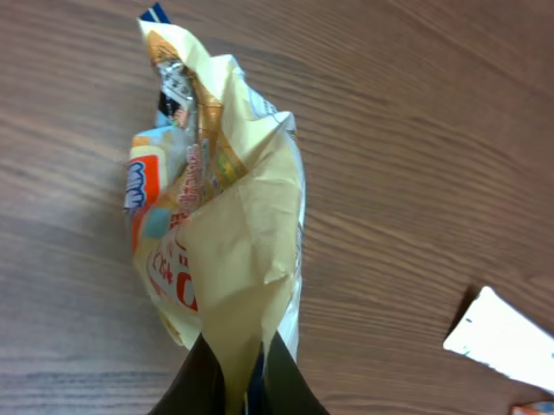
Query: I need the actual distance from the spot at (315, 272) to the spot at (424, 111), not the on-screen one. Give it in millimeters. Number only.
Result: 199
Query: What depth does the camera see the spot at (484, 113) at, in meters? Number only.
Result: 0.427
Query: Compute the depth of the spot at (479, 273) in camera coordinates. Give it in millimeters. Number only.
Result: 431
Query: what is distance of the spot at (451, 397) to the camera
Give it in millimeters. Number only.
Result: 419
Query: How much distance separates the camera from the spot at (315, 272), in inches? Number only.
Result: 13.8
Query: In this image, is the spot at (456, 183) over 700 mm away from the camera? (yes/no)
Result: no
